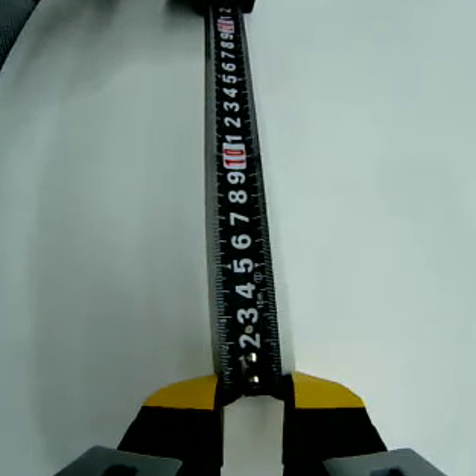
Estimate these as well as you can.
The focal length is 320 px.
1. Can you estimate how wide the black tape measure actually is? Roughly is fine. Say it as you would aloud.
Twenty-two millimetres
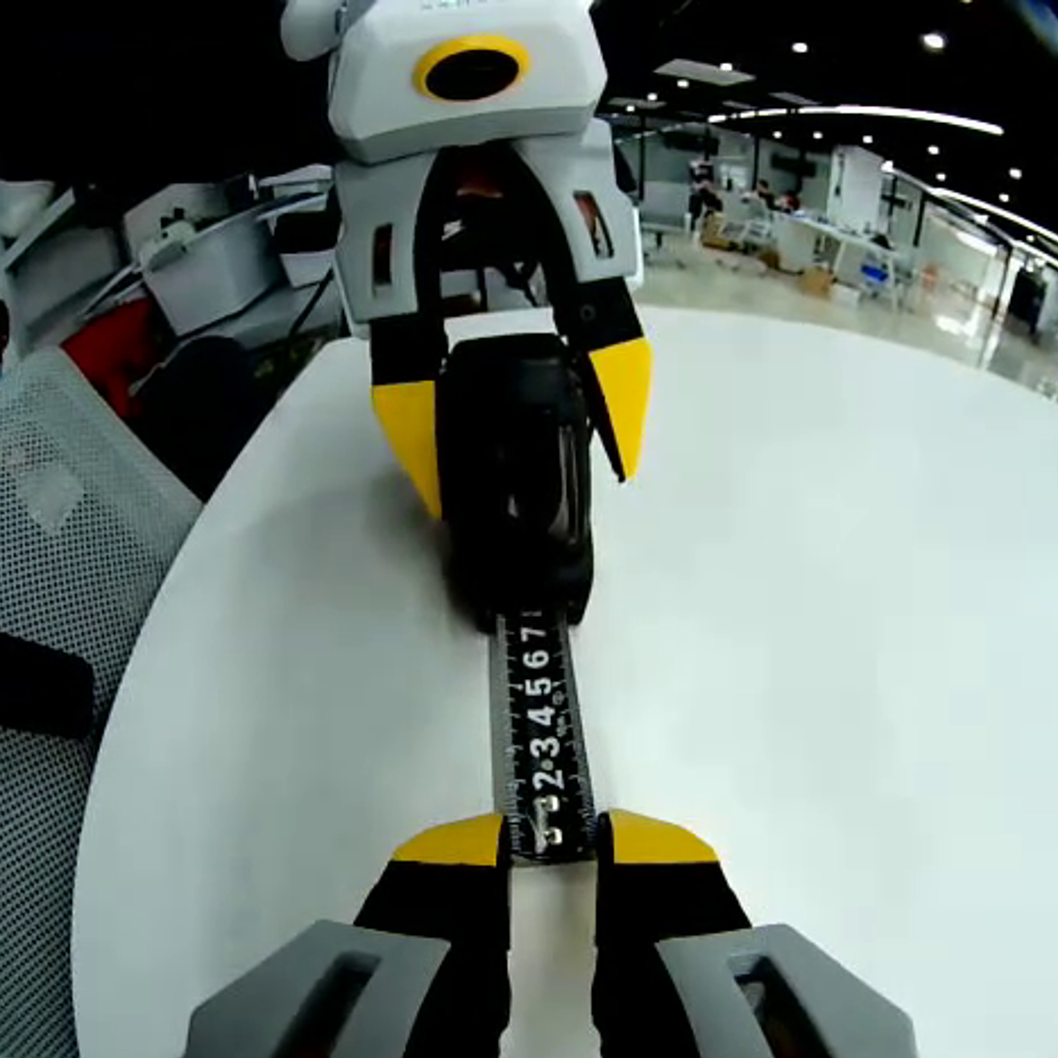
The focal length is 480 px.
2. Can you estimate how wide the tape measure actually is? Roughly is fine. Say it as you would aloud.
Twenty-four millimetres
